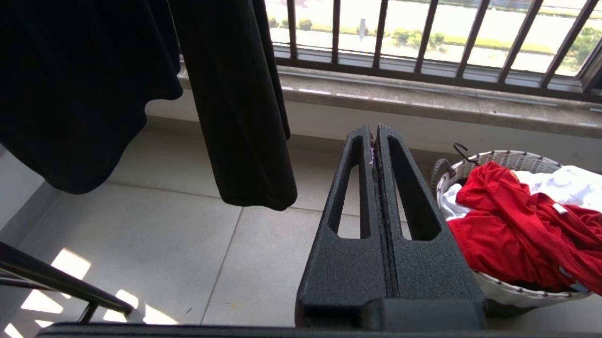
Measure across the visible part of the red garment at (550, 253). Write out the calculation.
Physical size ≈ 17.4 cm
Edges: (537, 283), (574, 205)
Size in pixels = √((574 − 537)² + (283 − 205)²) = 86 px
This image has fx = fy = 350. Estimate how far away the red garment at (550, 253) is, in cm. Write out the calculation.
Distance = focal length × physical size ÷ size in pixels = 350 × 17.4 ÷ 86 = 70.8 cm
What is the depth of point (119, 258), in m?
1.00
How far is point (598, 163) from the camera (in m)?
1.15
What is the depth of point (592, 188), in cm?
76.3
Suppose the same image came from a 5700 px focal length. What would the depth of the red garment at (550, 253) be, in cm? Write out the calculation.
Distance = focal length × physical size ÷ size in pixels = 5700 × 17.4 ÷ 86 = 1153.3 cm
